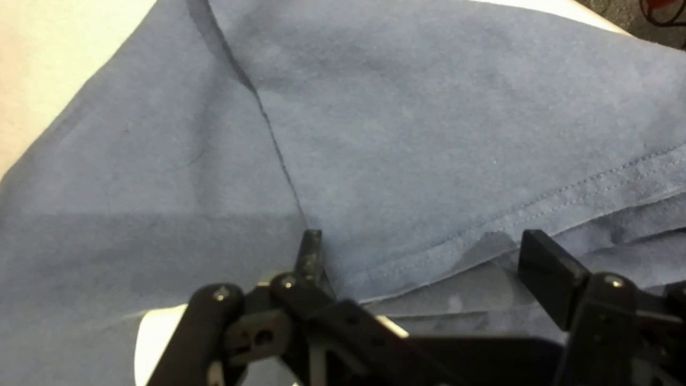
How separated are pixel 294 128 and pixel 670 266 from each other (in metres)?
0.195

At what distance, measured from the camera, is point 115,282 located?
0.195m

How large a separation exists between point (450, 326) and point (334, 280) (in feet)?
0.201

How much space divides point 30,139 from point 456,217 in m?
0.215

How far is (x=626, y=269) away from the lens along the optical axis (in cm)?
19.1

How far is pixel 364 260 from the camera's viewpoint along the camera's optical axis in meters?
0.189

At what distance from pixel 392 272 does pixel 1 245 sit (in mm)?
192

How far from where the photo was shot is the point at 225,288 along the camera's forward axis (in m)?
0.111

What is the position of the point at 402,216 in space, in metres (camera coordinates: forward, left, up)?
(0.188, -0.028, -0.011)

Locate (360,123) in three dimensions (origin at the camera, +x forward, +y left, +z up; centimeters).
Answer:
(19.3, -0.8, 3.5)

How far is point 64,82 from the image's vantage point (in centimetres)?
19.7

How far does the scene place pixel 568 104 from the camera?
0.598ft

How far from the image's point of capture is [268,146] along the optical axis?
0.636ft

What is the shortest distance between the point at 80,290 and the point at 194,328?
13.7cm

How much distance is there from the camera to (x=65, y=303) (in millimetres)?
195

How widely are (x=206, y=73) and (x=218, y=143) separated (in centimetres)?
3.6

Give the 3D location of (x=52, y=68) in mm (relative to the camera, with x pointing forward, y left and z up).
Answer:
(197, 146, 63)

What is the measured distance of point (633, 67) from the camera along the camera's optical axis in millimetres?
183
